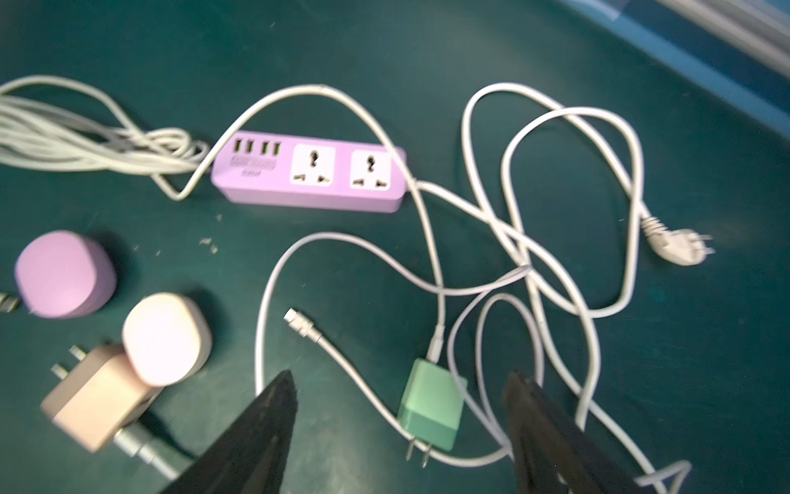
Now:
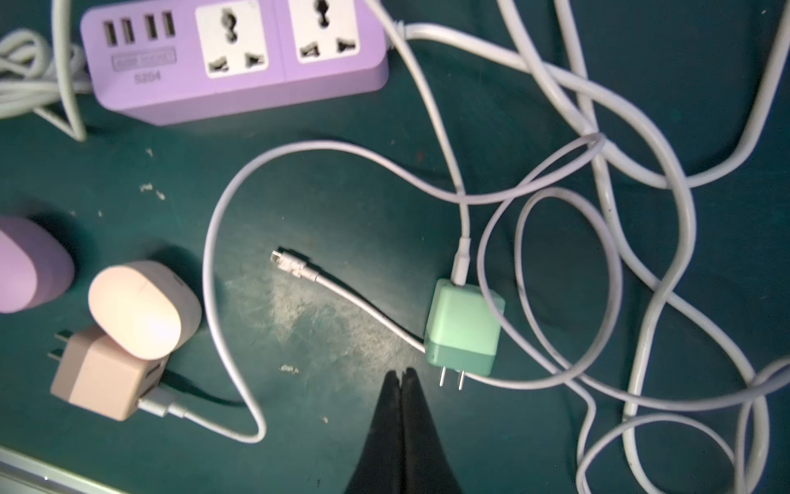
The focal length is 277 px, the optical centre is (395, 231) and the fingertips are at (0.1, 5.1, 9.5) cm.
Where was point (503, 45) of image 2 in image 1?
[472, 204]
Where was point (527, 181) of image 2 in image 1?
[487, 285]
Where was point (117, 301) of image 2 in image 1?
[151, 324]
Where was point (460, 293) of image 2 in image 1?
[434, 368]
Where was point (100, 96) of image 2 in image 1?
[214, 176]
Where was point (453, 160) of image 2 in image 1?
[437, 265]
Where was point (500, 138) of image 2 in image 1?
[469, 260]
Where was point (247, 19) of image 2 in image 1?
[325, 157]
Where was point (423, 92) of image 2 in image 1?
[423, 220]
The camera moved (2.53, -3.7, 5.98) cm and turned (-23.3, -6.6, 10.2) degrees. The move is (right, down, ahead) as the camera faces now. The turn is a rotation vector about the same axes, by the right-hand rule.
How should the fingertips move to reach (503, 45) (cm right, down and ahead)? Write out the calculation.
Match in image 1: (472, 204)
Lens distortion: small, but non-square pixels can throw off triangulation
Depth by eye ≈ 17.8 cm
Right of the camera ≈ 6.9 cm
Down from the camera ≈ -11.1 cm
From the fingertips = (right, down, depth) − fingertips = (6.9, -11.1, 17.8) − (0.1, 5.1, 9.5) = (6.8, -16.2, 8.3) cm
If I closed now, would that point be between the fingertips? no
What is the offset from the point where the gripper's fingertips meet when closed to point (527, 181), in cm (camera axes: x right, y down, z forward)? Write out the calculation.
Match in image 1: (487, 285)
Lens distortion: small, but non-square pixels can throw off triangulation
Depth by eye ≈ 18.2 cm
Right of the camera ≈ 8.7 cm
Down from the camera ≈ -3.0 cm
From the fingertips = (right, down, depth) − fingertips = (8.7, -3.0, 18.2) − (0.1, 5.1, 9.5) = (8.6, -8.1, 8.7) cm
If I closed now, would that point be between the fingertips? no
